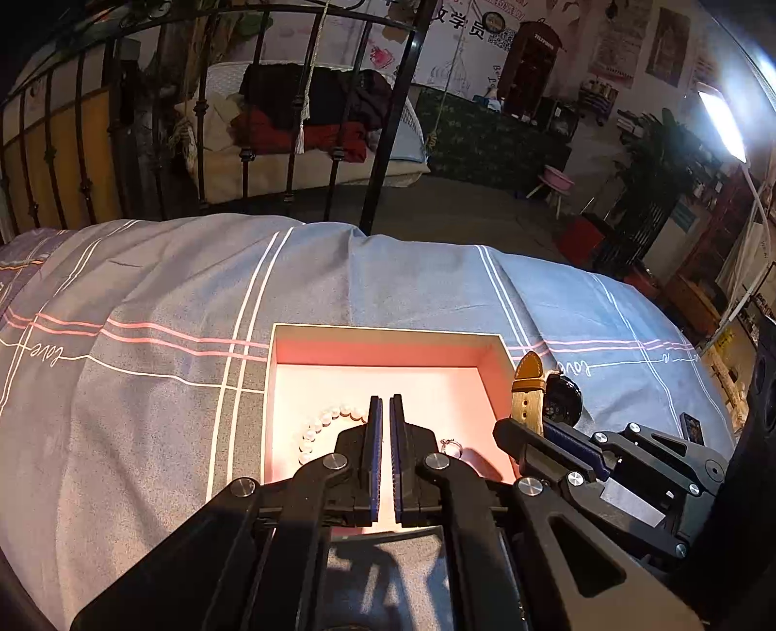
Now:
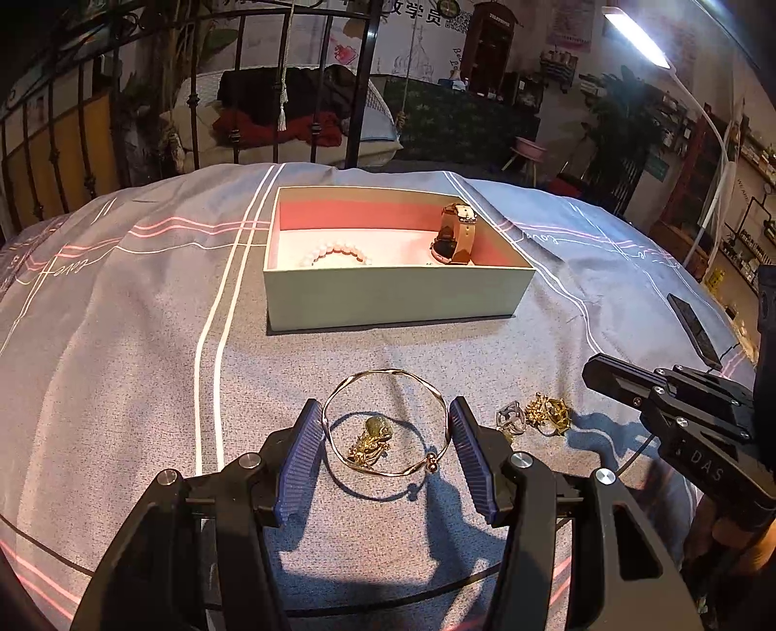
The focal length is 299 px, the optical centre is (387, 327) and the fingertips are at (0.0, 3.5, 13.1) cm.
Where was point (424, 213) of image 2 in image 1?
[449, 354]
